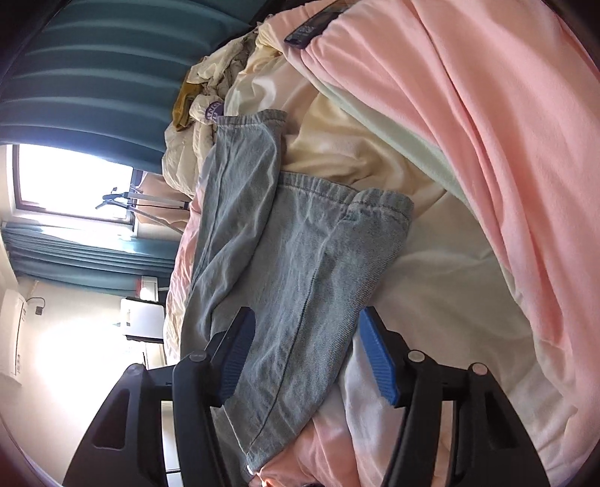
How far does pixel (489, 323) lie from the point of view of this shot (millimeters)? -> Around 110 mm.
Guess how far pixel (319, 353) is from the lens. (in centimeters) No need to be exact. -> 18 cm or so.
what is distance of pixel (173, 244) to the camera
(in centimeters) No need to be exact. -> Estimated at 173 cm.
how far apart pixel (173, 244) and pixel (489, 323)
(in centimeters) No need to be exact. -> roughly 206 cm
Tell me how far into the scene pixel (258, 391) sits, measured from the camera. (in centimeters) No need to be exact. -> It's 24 cm away.
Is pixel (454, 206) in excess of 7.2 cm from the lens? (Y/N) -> Y.
